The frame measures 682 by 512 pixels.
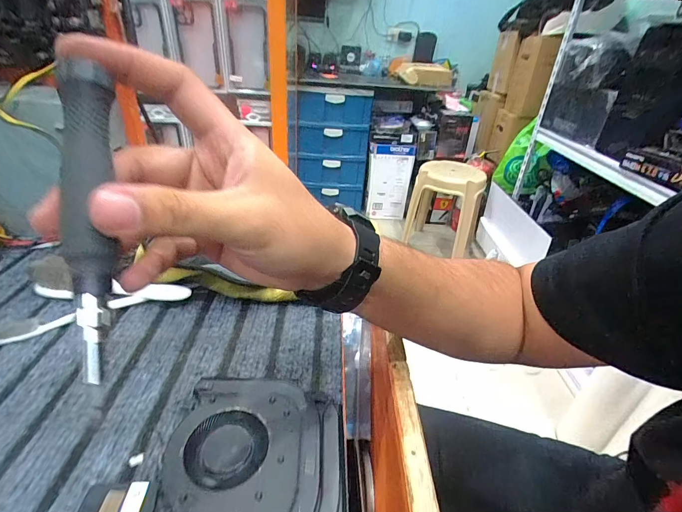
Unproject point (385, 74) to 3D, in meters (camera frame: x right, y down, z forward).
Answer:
(0.278, -1.142, 2.278)

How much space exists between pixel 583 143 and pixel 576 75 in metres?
0.226

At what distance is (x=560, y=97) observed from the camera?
1.351m

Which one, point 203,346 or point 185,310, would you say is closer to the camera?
point 203,346

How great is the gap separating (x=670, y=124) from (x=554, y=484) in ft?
3.579

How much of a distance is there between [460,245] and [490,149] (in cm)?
59.6

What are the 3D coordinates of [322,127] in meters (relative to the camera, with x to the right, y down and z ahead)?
(-0.111, -0.746, 2.097)

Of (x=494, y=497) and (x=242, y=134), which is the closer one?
(x=242, y=134)

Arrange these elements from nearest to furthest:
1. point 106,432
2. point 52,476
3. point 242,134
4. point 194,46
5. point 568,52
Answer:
point 242,134
point 52,476
point 106,432
point 194,46
point 568,52

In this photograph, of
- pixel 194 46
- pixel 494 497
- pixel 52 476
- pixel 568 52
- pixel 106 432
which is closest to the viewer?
pixel 52 476

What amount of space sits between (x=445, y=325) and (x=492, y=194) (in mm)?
1766

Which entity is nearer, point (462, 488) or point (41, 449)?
point (41, 449)

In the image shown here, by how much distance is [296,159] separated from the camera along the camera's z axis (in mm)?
2095

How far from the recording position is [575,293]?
10.94 inches

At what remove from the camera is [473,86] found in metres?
2.530

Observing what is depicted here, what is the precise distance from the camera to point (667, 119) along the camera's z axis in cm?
100.0

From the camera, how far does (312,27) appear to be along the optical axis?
2033 millimetres

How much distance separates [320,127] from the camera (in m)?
2.088

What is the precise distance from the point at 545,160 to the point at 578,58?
544 millimetres

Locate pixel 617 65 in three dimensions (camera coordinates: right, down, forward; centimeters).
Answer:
(85.6, -58.8, 112.1)

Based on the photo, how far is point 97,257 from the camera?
14.1 cm

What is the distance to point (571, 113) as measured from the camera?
131.1 centimetres

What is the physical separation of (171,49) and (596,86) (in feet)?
4.096
